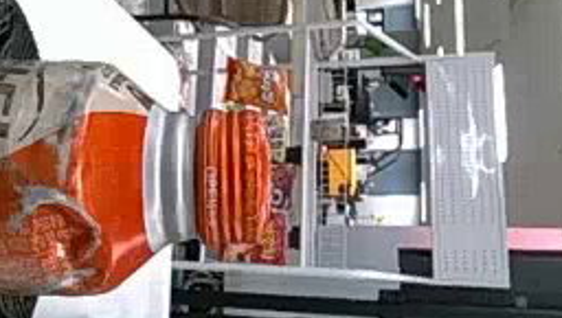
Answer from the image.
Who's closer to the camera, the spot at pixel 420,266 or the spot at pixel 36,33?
the spot at pixel 36,33
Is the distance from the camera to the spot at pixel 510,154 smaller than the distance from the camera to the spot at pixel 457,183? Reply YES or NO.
NO
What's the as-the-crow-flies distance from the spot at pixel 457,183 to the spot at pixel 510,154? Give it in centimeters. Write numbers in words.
four hundred sixty centimetres
